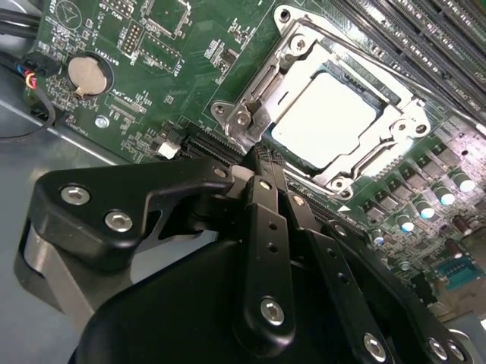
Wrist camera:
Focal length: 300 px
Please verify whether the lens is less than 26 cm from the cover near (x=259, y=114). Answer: Yep
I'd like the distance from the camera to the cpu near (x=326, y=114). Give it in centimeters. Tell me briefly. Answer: The cpu near (x=326, y=114) sits 15 cm from the camera.
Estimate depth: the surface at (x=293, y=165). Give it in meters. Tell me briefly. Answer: The range from the camera to the surface at (x=293, y=165) is 0.18 m.
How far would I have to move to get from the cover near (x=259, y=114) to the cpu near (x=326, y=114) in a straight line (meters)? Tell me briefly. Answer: A string stretched from the cover near (x=259, y=114) to the cpu near (x=326, y=114) would measure 0.03 m.
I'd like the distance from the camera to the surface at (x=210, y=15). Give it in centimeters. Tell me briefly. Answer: In camera coordinates, the surface at (x=210, y=15) has a depth of 14 cm.
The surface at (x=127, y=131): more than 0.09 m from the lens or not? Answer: Yep
